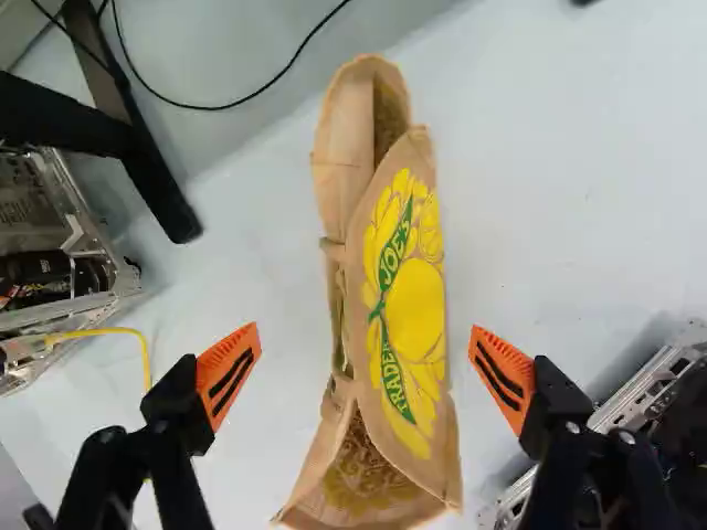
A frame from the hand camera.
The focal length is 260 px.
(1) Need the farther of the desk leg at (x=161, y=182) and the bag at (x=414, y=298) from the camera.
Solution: the desk leg
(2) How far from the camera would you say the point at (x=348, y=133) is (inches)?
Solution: 10.0 inches
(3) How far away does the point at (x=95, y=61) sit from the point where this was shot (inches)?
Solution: 20.7 inches
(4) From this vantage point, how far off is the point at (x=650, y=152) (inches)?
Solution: 17.3 inches
